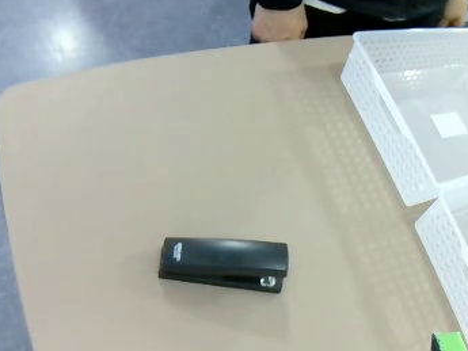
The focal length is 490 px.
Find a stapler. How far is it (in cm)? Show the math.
Pixel: (224, 263)
Opposite edges: (161, 256), (288, 269)
Span in pixels = sqrt((288 - 161)^2 + (269 - 256)^2) = 128 px
Physical span: about 11.3 cm
Distance from the camera = focal length * physical span / span in pixels = 490 * 11.3 / 128 = 43.3 cm
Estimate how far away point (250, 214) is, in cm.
50.6
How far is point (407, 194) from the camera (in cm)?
54.9
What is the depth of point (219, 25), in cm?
181.9
